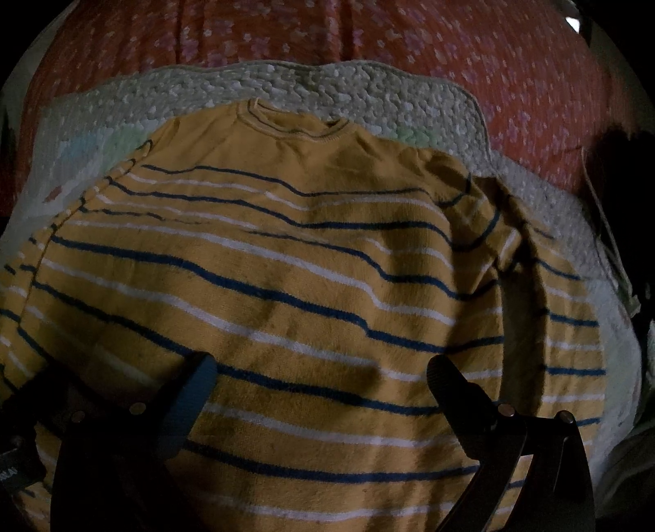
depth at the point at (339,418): 3.8 inches
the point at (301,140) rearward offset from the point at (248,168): 1.3 inches
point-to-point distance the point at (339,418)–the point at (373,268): 3.2 inches
